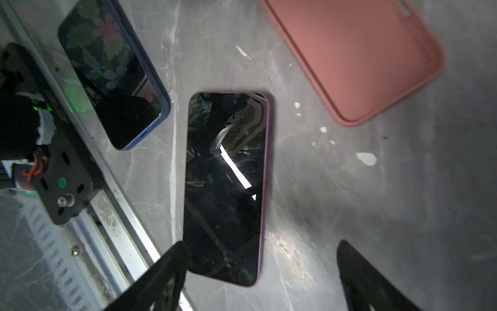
How far is the blue-edged phone seen at 112,72 from my fingertips? [cm] A rough figure will do. Leave out the unit.
Answer: 20
